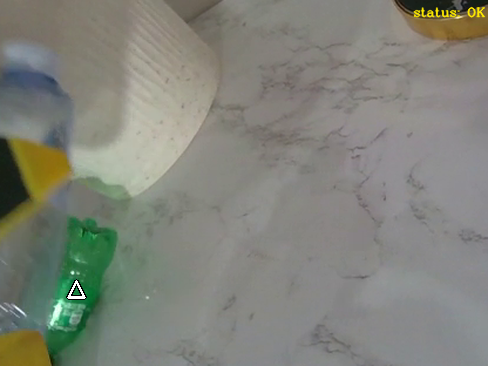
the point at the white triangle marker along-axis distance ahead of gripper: 0.27 meters
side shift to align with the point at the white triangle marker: left: 0.19 meters
